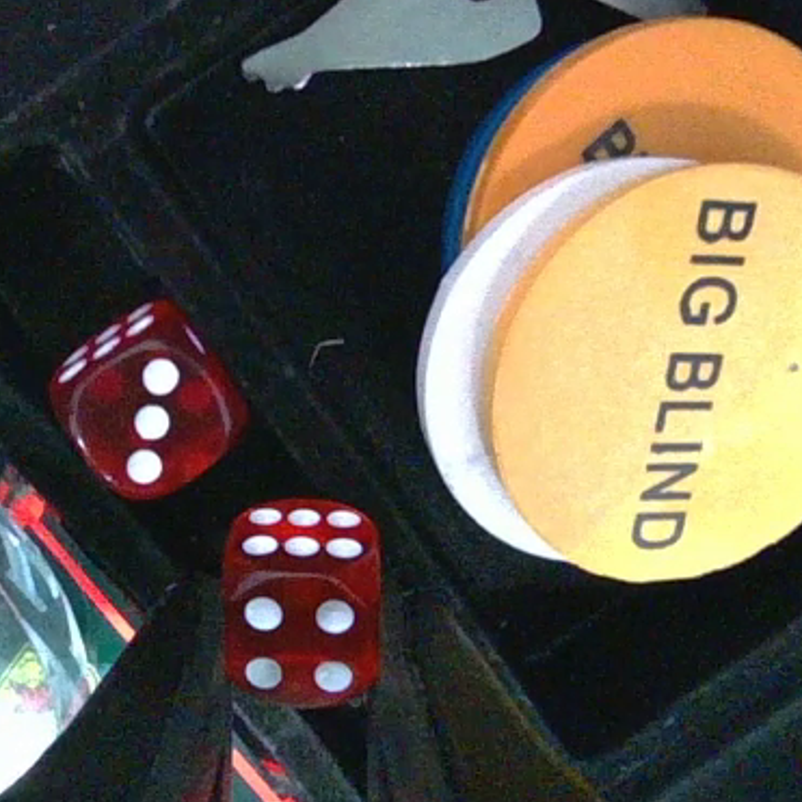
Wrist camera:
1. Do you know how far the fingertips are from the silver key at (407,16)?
about 6.9 centimeters
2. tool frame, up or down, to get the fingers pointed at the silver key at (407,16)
up
